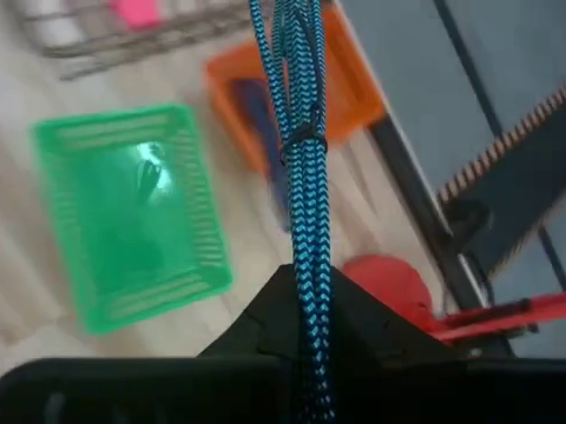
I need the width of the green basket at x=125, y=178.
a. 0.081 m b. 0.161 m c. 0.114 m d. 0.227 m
c. 0.114 m
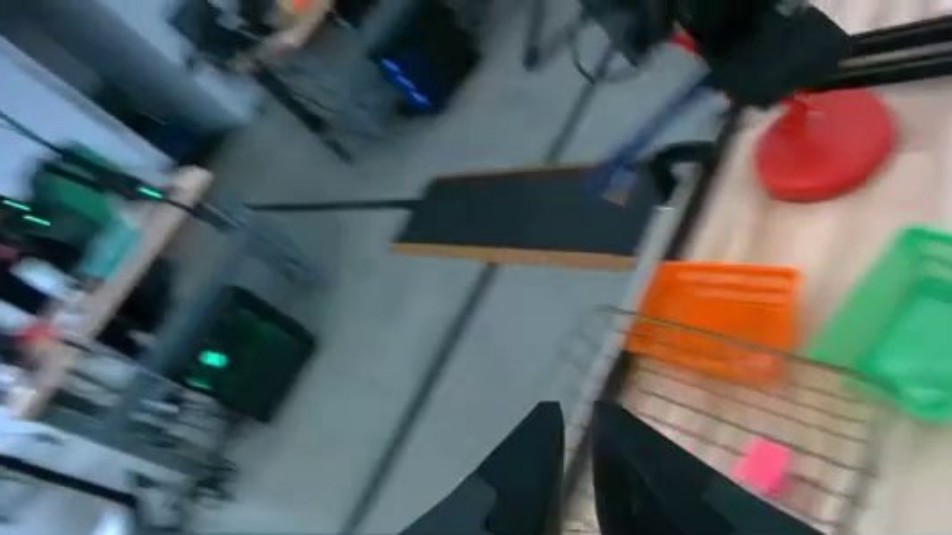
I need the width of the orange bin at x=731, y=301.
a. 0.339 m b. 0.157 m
b. 0.157 m
